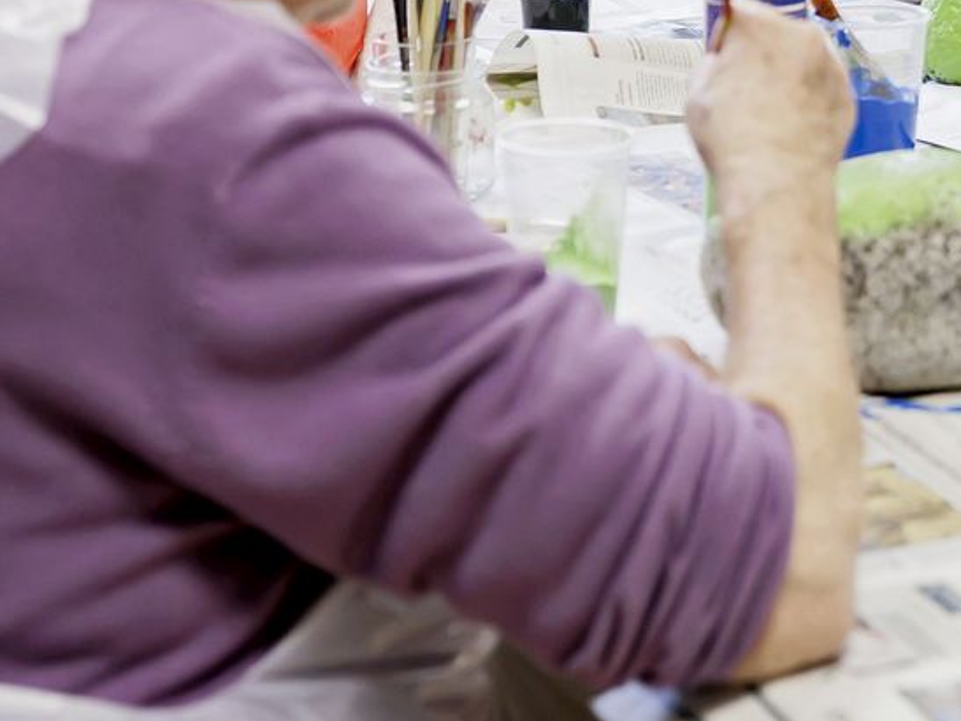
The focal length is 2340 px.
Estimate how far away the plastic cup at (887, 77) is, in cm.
167.6
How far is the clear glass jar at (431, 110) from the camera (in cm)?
156.6
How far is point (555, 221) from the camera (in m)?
1.390
